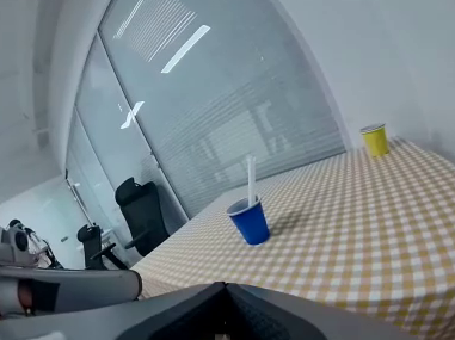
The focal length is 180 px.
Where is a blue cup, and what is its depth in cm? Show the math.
Position in the image: (248, 220)
Edge pixels: (237, 228), (264, 214)
Size in the image = √((264 − 237)² + (228 − 214)²) = 30 px
Actual size ≈ 5.3 cm
Depth = focal length × actual size ÷ size in the image = 180 × 5.3 ÷ 30 = 31.8 cm
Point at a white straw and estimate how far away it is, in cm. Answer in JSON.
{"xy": [248, 160], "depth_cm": 34.4}
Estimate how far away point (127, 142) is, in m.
1.331
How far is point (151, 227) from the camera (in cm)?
135.3
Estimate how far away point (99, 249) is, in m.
1.695
